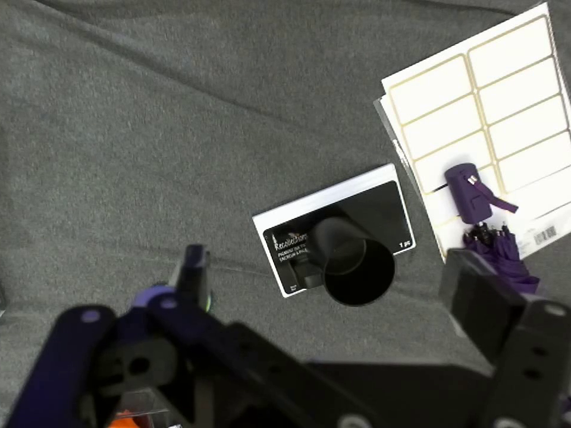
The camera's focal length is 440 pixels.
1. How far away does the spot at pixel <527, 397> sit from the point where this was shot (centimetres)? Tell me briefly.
The spot at pixel <527, 397> appears at a camera distance of 7.8 centimetres.
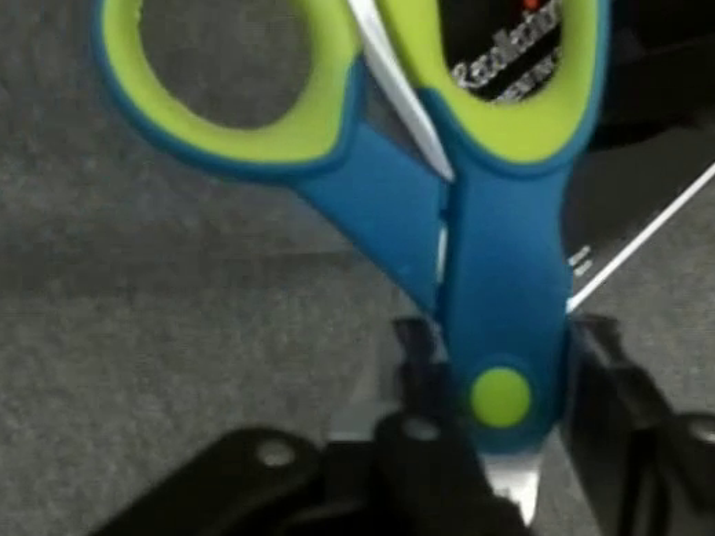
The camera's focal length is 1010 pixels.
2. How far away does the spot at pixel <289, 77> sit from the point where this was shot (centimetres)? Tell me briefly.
The spot at pixel <289, 77> appears at a camera distance of 27.8 centimetres.
